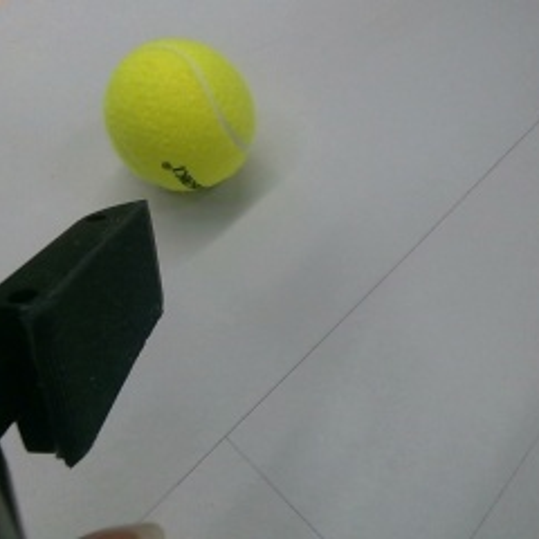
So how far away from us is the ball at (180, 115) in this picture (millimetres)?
195 millimetres.
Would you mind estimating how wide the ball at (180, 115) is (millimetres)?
63 millimetres.
